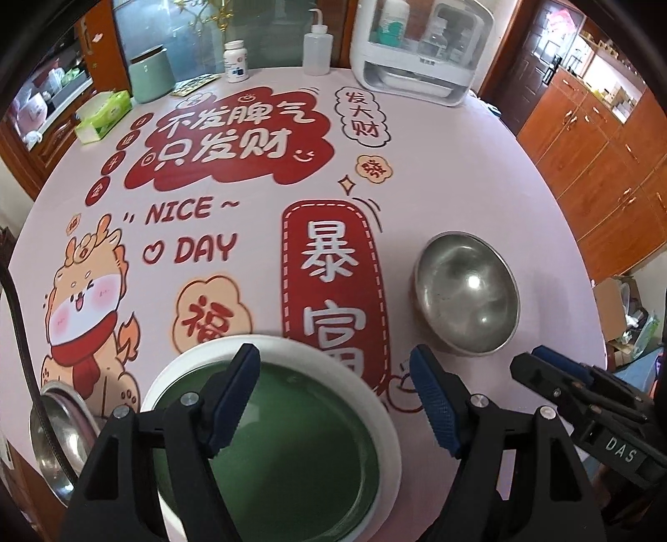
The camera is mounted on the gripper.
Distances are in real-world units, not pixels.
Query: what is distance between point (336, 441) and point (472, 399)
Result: 11.9 cm.
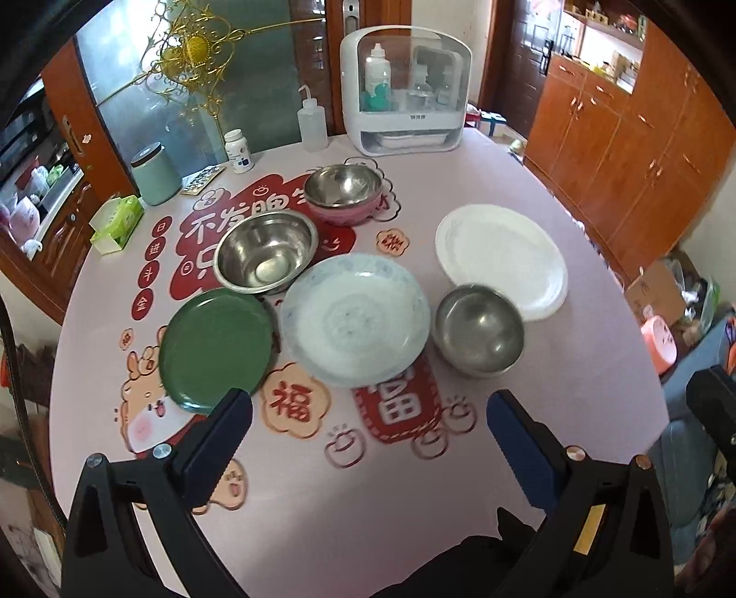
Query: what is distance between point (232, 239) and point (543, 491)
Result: 44.5 cm.
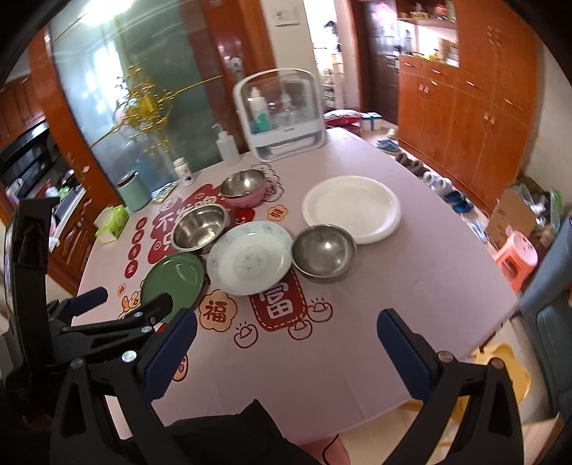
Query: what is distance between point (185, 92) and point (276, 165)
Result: 45.3 cm.
